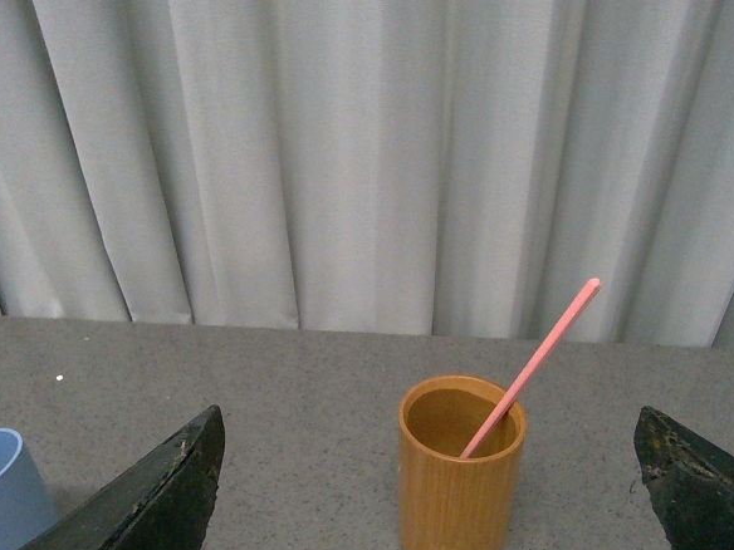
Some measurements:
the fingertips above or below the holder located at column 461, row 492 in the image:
Above
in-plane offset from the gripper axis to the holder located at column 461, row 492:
Right 42 millimetres; down 182 millimetres
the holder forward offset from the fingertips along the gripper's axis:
132 millimetres
